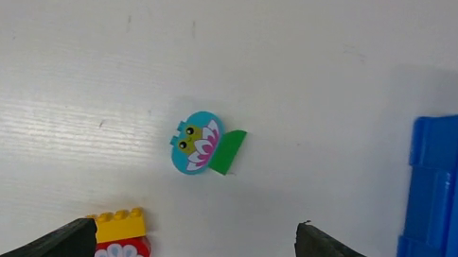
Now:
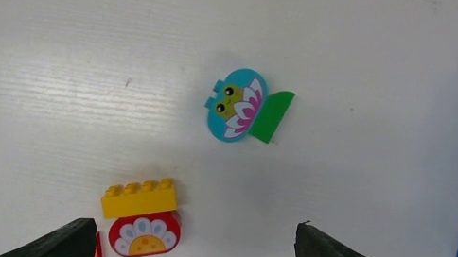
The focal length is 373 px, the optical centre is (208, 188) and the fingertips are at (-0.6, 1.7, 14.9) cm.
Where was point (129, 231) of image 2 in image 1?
[102, 255]
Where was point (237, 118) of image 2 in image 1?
[198, 154]
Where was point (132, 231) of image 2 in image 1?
[106, 256]
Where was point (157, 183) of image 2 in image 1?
[128, 212]
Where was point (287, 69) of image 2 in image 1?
[240, 111]
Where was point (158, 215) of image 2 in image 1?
[129, 241]
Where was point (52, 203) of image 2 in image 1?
[30, 231]
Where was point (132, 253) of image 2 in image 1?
out of view
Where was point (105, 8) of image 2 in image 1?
[81, 60]
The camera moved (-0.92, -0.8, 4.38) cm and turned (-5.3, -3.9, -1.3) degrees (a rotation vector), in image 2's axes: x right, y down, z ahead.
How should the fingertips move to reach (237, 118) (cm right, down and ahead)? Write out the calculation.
In image 1: (198, 154)
Lens distortion: small, but there's too little parallax to triangulate reliably
Depth by eye: about 31.1 cm
Right of the camera = (x - centre x) * depth / focal length = (237 - 208) * 31.1 / 373 = 2.4 cm
Down from the camera = (y - centre y) * depth / focal length = (118 - 188) * 31.1 / 373 = -5.8 cm
Offset = (right, down, depth) - fingertips = (2.4, -5.8, 31.1) - (-0.6, 1.7, 14.9) = (3.0, -7.5, 16.2) cm
Between the fingers? no
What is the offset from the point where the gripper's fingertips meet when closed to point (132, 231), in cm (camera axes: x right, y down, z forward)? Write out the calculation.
In image 1: (106, 256)
Lens distortion: small
Corrected for the turn = (106, 256) rotated by (5.3, 3.9, 1.3) degrees = (133, 218)
Parallax in y = 218 - 231 = -13 px
Pixels from centre = 218 - 188 = 30 px
Depth = (focal length * move down - pixels from centre * move ahead) / parallax = (373 * (-0.8) - 30 * 4.38) / (-13) = (-298.4 - 131.4) / (-13) = -429.8 / (-13) = 33.1 cm
Right of the camera = (x - centre x) * depth / focal length = (132 - 208) * 33.1 / 373 = -6.7 cm
Down from the camera = (y - centre y) * depth / focal length = (231 - 188) * 33.1 / 373 = 3.8 cm
Offset = (right, down, depth) - fingertips = (-6.7, 3.8, 33.1) - (-0.6, 1.7, 14.9) = (-6.1, 2.1, 18.2) cm
Between the fingers? no
